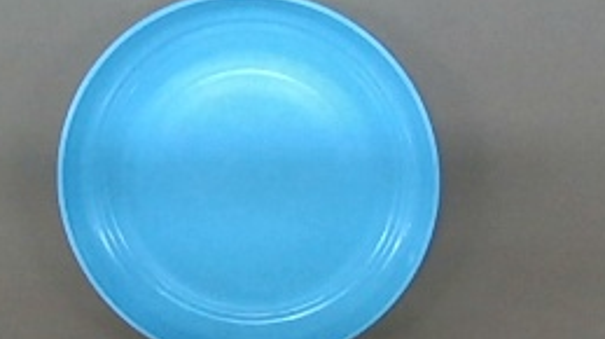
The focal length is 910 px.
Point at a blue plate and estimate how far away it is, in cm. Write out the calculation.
Pixel: (248, 157)
Endpoints: (59, 178), (437, 178)
Span in the image = 437 - 59 = 378 px
True span ≈ 19.7 cm
Distance = focal length * true span / span in the image = 910 * 19.7 / 378 = 47.4 cm
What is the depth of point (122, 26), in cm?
47.0
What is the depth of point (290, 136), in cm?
48.2
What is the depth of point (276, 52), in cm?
46.6
